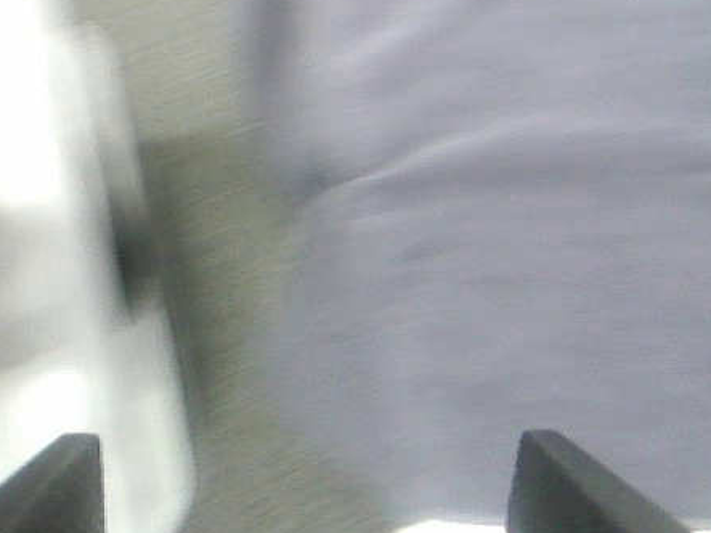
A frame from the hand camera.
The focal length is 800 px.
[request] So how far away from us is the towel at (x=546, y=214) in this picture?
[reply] Approximately 347 mm
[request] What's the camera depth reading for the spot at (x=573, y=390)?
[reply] Approximately 339 mm
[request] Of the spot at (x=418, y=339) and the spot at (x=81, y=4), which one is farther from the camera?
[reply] The spot at (x=81, y=4)
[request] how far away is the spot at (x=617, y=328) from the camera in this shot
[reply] Approximately 344 mm
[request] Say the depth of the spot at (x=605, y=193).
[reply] Approximately 350 mm
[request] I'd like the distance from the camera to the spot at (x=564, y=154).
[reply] Approximately 350 mm
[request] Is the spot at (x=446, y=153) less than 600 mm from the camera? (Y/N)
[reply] Y
